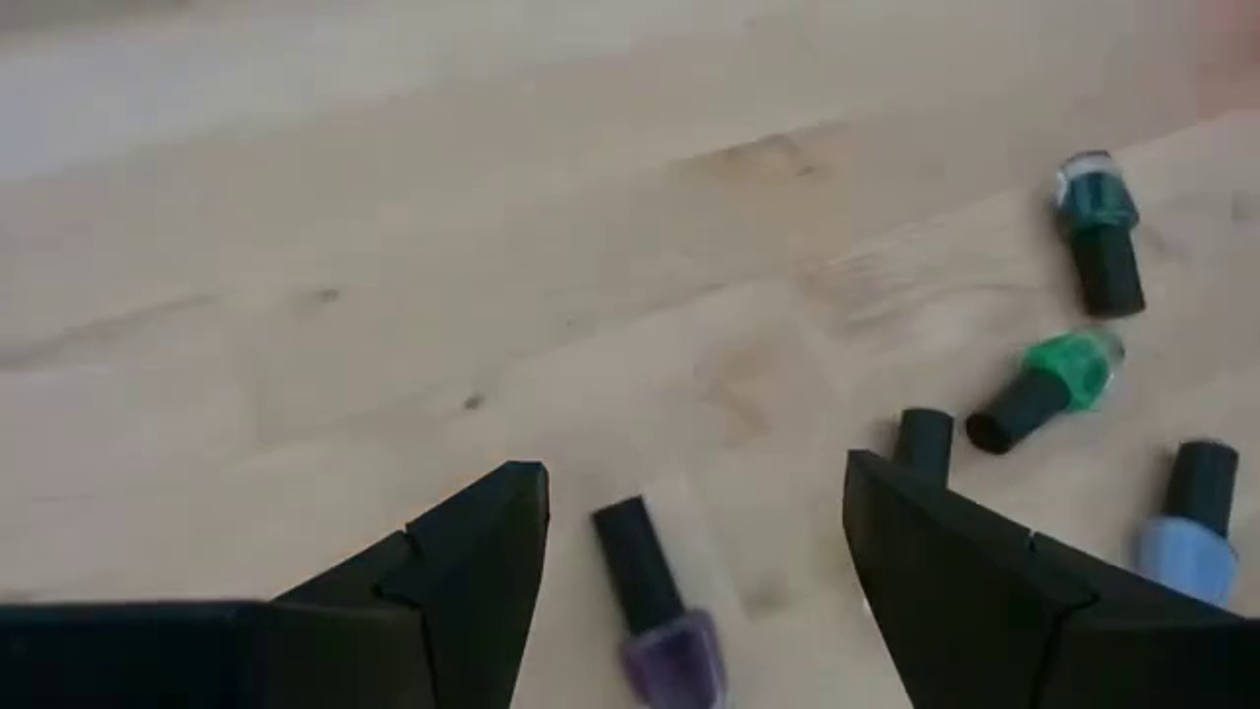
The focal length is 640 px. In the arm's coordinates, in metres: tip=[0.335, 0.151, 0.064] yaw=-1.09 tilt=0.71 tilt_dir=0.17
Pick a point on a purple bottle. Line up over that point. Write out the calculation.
Purple bottle: pixel (654, 615)
Where the gripper would land: (611, 507)
Offset right in the picture ≈ 0.011 m
Offset up in the picture ≈ -0.027 m
Picture right, in the arm's axes = (cos(yaw), sin(yaw)) = (cos(-1.09), sin(-1.09)) = (0.462, -0.887)
Picture up, in the arm's axes = (-sin(yaw), cos(yaw)) = (0.887, 0.462)
Move = offset right × picture right + offset up × picture up = 0.011 × (0.462, -0.887) + (-0.027) × (0.887, 0.462) = (-0.019, -0.022) m
Goal = tip + move = (0.335, 0.151) + (-0.019, -0.022) = (0.316, 0.129) m
Distance to move = √((-0.019)² + (-0.022)²) = 0.029 m
Lined up to begin with (within 0.02 m)? 0.029 ≥ 0.02, so no
